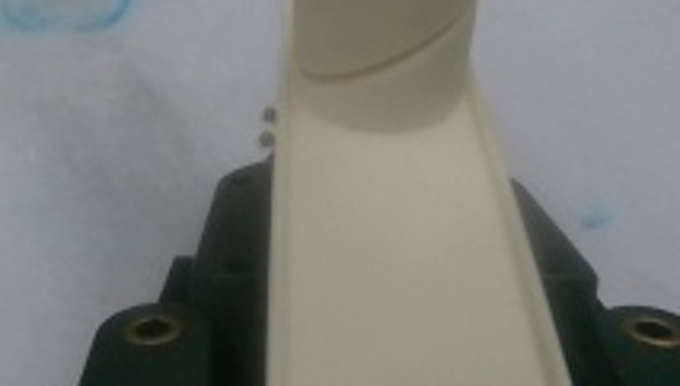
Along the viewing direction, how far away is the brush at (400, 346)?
The camera sees the brush at (400, 346) at a depth of 2.9 inches.
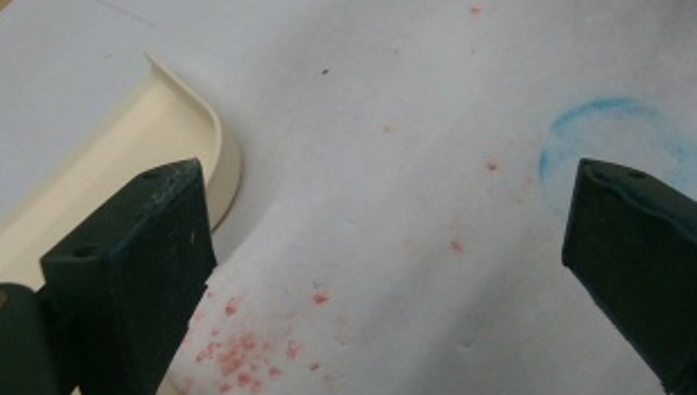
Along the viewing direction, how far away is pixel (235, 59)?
The camera sees pixel (235, 59) at a depth of 9.0 inches.
